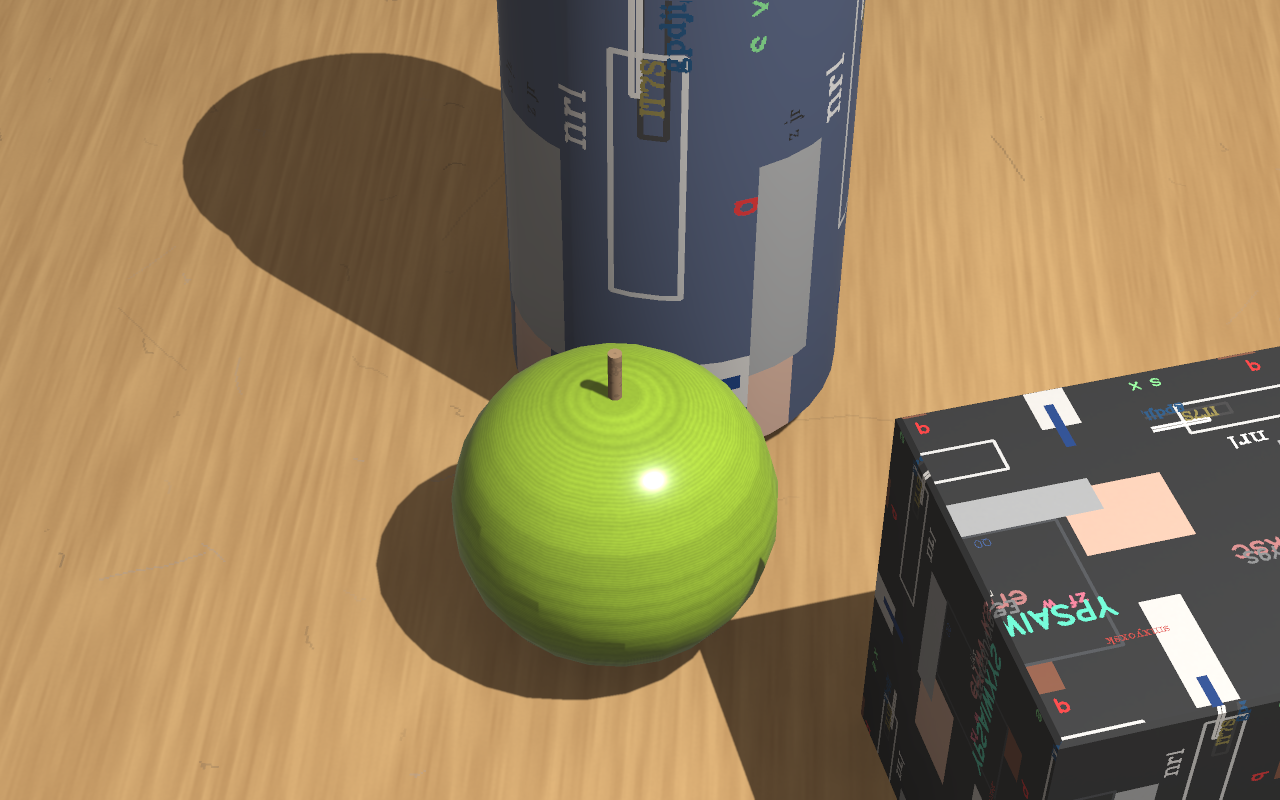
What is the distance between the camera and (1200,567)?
1.119ft

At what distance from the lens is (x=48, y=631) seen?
432 millimetres

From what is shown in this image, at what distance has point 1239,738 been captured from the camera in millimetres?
328

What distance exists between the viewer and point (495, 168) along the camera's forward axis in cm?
53.3

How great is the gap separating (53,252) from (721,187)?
0.177m

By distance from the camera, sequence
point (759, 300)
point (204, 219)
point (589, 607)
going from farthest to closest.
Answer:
point (204, 219), point (759, 300), point (589, 607)

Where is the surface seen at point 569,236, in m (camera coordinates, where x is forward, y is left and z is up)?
(0.427, 0.013, 0.031)

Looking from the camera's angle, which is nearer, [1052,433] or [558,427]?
[1052,433]

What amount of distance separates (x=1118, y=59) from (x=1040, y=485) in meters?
0.241

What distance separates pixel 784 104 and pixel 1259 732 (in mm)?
141

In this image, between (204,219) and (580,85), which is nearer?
(580,85)

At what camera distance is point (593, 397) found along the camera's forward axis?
0.399 meters

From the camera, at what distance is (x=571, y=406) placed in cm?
39.8

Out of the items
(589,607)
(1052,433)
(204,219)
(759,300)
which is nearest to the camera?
(1052,433)

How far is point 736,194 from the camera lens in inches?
16.27

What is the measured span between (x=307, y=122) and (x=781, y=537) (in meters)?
0.172

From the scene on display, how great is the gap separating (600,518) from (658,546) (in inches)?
0.44

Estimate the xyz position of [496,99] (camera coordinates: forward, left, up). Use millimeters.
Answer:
(553, 35, 73)

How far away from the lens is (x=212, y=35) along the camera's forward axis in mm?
571

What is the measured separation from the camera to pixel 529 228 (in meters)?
0.437

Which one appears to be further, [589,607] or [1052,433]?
[589,607]

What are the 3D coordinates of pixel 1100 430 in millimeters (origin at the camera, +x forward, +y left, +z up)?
(362, -73, -5)
